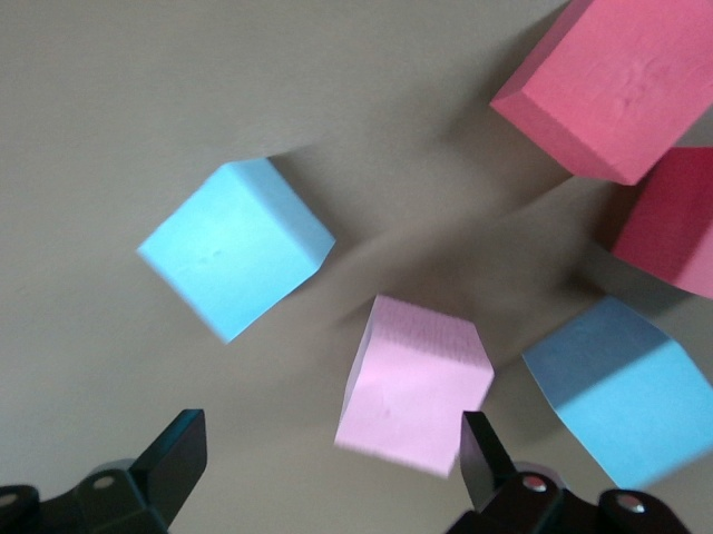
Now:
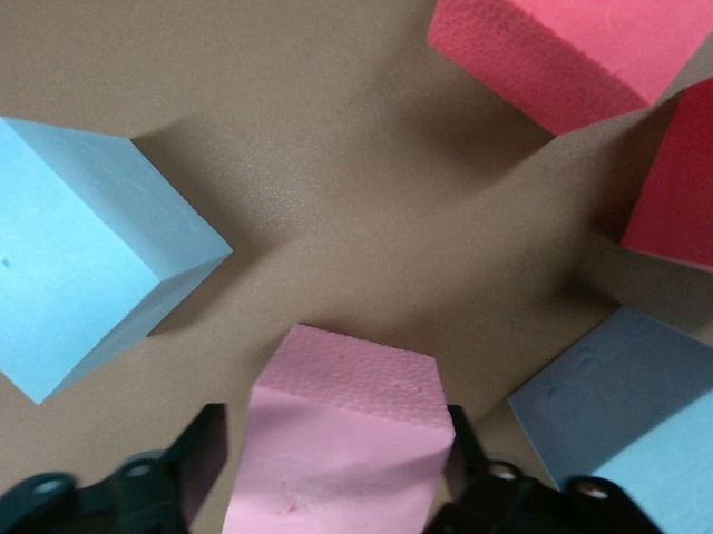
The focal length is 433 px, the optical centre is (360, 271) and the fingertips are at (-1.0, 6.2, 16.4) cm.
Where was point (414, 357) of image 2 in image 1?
[461, 322]
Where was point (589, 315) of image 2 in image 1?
[584, 300]
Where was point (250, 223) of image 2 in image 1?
[349, 222]
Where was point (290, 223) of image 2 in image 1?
[377, 224]
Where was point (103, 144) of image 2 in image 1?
[264, 171]
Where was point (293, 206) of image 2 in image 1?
[381, 212]
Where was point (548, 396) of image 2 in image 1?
[550, 354]
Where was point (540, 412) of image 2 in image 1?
[544, 364]
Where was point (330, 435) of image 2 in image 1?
[415, 371]
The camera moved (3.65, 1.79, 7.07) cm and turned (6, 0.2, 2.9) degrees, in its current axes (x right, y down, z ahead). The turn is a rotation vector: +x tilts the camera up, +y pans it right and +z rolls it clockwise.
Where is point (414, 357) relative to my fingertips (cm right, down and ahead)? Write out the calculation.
Same point in image 1: (461, 322)
Lens distortion: small
Without the rotation = (461, 322) rotated by (-6, -0.2, -2.9) degrees = (465, 363)
Parallax in x = 465 − 414 = 51 px
Pixels from centre = 465 − 360 = 105 px
Depth = (focal length × move right − pixels from centre × move ahead) / parallax = (433 × 3.65 − 105 × 7.07) / 51 = (1580.45 − 742.35) / 51 = 838.1 / 51 = 16.4 cm
Right of the camera = (x − centre x) × depth / focal length = (414 − 360) × 16.4 / 433 = 2.0 cm
Down from the camera = (y − centre y) × depth / focal length = (357 − 271) × 16.4 / 433 = 3.3 cm
From the fingertips = (right, down, depth) − fingertips = (2.0, 3.3, 16.4) − (-1.0, 6.2, 16.4) = (3.0, -2.9, 0.0) cm
Between the fingers? no
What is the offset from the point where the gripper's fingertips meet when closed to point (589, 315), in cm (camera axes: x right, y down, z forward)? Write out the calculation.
Same point in image 1: (584, 300)
Lens distortion: small
Without the rotation = (584, 300) rotated by (-6, -0.2, -2.9) degrees = (587, 334)
Parallax in y = 334 − 315 = 19 px
Pixels from centre = 334 − 271 = 63 px
Depth = (focal length × move down − pixels from centre × move ahead) / parallax = (433 × 1.79 − 63 × 7.07) / 19 = (775.07 − 445.41) / 19 = 329.66 / 19 = 17.4 cm
Right of the camera = (x − centre x) × depth / focal length = (589 − 360) × 17.4 / 433 = 9.2 cm
Down from the camera = (y − centre y) × depth / focal length = (315 − 271) × 17.4 / 433 = 1.8 cm
From the fingertips = (right, down, depth) − fingertips = (9.2, 1.8, 17.4) − (-1.0, 6.2, 16.4) = (10.2, -4.4, 1.0) cm
Between the fingers? no
